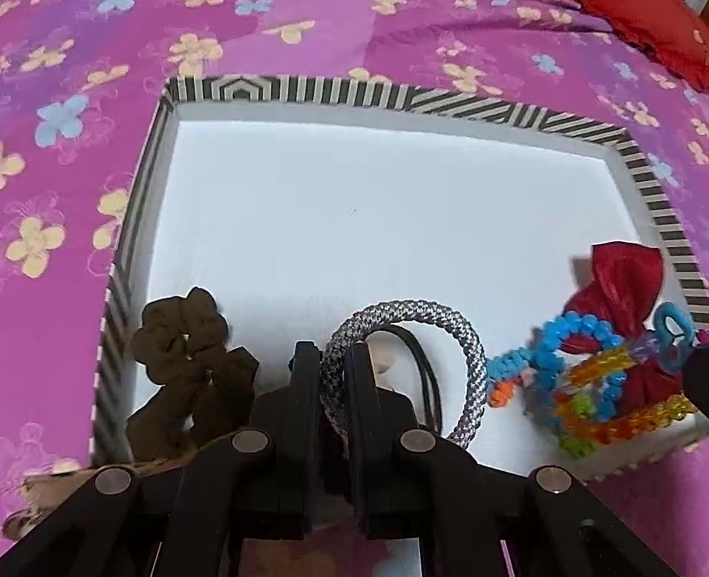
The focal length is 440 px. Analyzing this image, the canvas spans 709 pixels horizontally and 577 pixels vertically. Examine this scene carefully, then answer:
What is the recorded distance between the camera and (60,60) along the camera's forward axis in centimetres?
26.7

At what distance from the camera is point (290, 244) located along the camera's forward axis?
0.733 ft

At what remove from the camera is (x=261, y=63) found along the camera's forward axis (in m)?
0.271

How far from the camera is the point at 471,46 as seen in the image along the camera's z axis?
35.4 centimetres

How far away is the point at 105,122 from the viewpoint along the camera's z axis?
241mm

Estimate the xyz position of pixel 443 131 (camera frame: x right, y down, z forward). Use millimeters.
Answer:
(61, -104, 277)

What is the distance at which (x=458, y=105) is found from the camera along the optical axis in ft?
0.850

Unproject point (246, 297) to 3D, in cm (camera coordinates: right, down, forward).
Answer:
(-5.1, 0.5, 20.6)

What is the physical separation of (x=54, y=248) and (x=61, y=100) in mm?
111

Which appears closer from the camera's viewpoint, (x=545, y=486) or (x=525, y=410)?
(x=545, y=486)

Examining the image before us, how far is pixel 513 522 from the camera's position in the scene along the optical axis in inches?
2.69

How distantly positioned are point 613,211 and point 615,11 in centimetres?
45.7

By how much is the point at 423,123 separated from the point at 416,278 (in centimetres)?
11.1

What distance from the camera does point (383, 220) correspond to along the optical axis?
240 millimetres

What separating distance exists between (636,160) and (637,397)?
7.09 inches

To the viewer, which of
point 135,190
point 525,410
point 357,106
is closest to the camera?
point 135,190

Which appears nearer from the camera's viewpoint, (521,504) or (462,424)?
(521,504)

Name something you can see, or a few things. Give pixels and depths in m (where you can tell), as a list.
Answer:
- red bow (620,287): 0.219 m
- brown scrunchie (184,351): 0.170 m
- striped-rim white tray (406,101): 0.254 m
- grey-white braided bracelet (448,323)
- patterned brown bow (48,502)
- blue bead bracelet (570,351)
